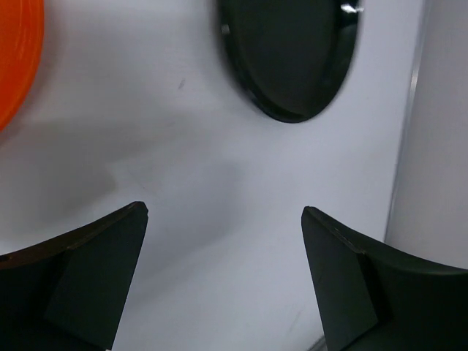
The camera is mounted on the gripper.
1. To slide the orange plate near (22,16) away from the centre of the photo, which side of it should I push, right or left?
Right.
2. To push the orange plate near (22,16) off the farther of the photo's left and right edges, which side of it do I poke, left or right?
Left.
